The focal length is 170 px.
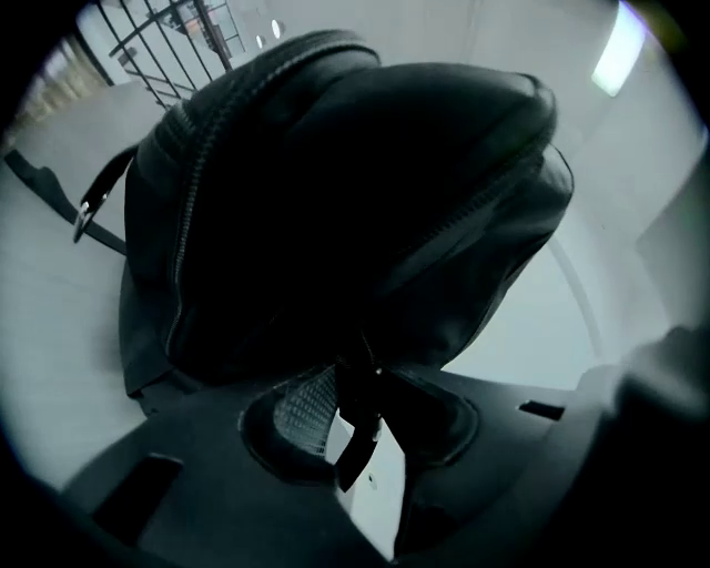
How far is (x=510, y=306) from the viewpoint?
1.879 ft

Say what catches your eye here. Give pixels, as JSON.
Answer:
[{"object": "thin backpack strap", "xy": [357, 427]}]
